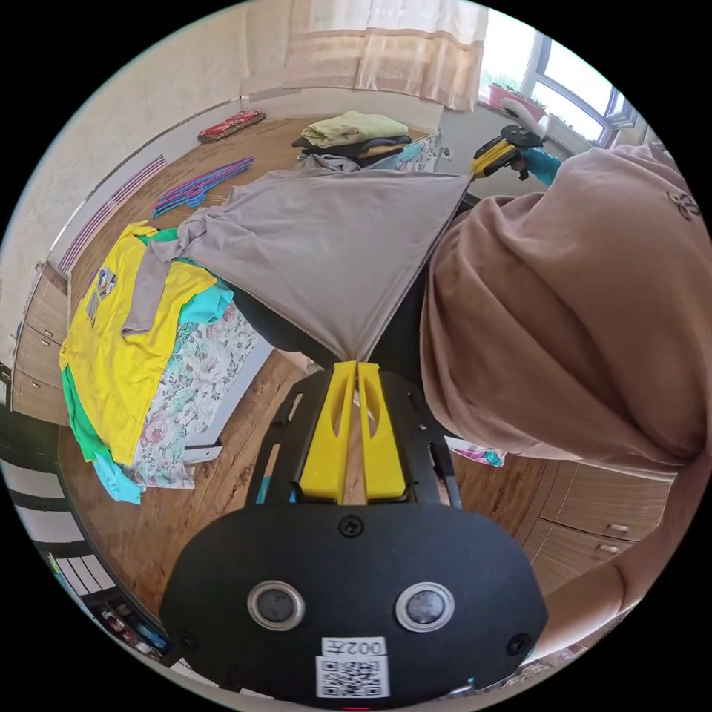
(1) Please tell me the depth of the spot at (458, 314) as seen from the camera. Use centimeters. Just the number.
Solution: 19.9
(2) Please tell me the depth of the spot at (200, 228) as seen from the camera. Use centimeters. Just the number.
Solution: 40.1
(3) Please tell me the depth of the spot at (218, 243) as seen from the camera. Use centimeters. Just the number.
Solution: 37.7
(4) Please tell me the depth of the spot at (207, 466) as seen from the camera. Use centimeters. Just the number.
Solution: 78.3
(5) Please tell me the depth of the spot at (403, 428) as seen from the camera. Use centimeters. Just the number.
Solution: 8.1
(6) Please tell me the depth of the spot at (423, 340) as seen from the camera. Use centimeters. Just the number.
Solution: 23.5
